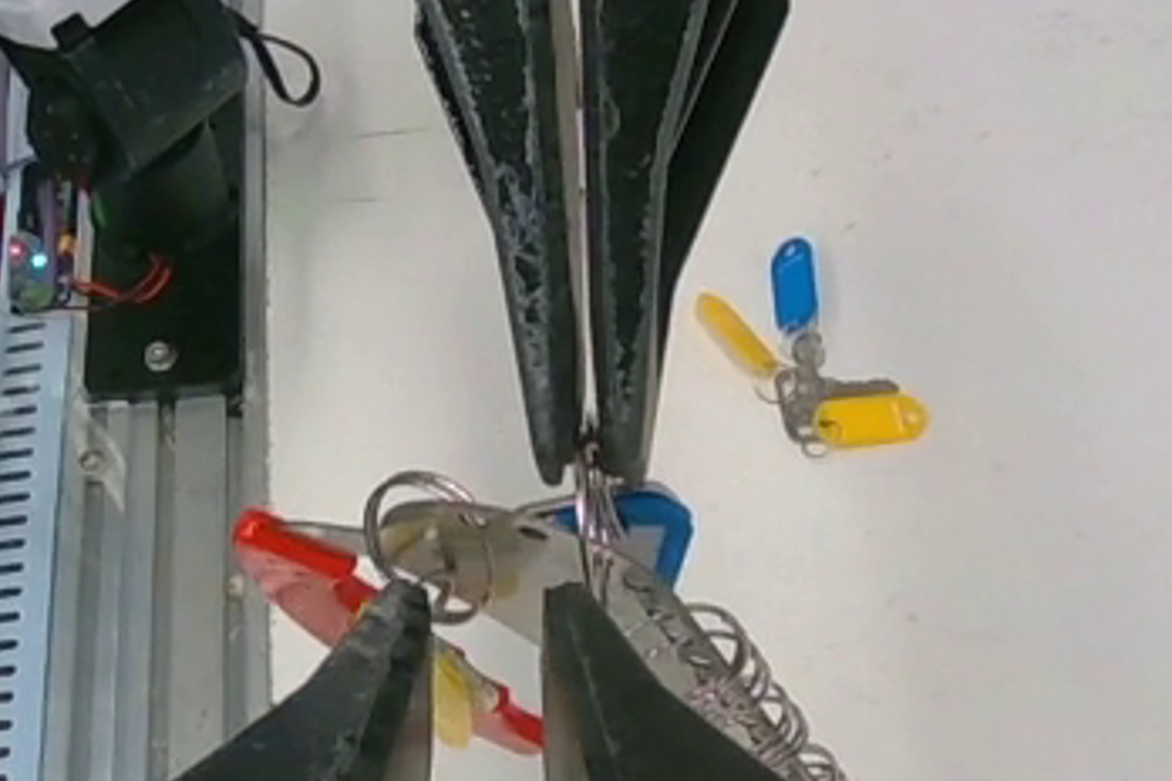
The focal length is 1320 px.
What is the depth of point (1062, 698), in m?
0.497
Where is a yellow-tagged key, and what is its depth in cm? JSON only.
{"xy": [873, 419], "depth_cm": 55.1}
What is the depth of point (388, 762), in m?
0.095
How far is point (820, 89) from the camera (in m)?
0.651
